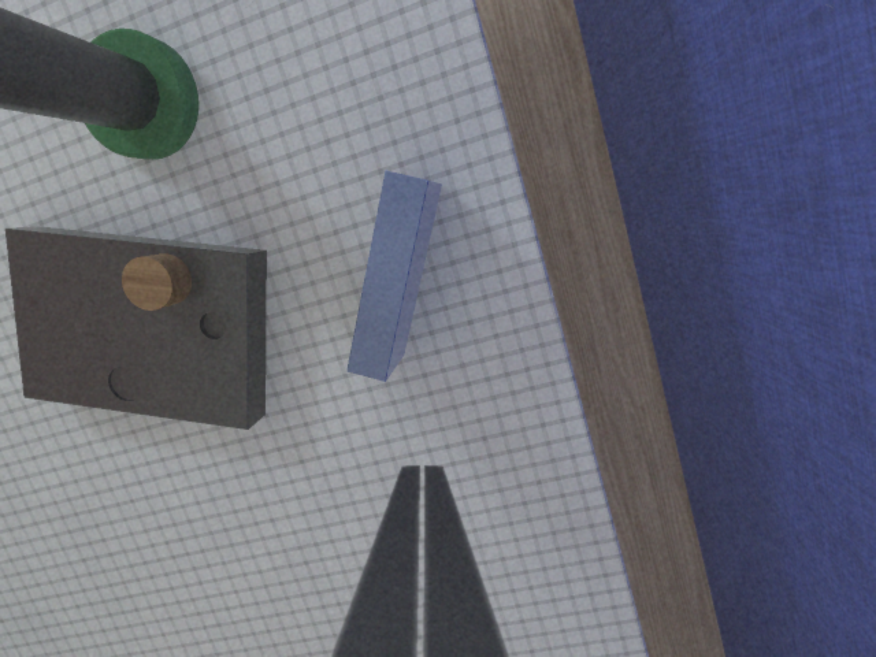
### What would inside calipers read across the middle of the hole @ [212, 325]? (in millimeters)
Around 22 mm

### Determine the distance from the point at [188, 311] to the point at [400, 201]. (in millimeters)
Around 199 mm

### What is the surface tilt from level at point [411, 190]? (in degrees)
Around 0°

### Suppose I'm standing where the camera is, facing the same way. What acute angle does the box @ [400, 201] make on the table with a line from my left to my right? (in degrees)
Around 77°

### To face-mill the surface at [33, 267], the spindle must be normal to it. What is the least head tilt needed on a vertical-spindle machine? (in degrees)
Around 0°

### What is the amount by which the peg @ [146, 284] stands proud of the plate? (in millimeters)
Around 25 mm

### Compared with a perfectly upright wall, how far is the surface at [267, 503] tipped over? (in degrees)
Around 90°

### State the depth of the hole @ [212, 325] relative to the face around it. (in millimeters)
Around 6 mm

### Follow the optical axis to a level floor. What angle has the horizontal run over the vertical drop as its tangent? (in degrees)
Around 15°

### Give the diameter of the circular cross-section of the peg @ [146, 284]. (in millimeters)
Around 39 mm

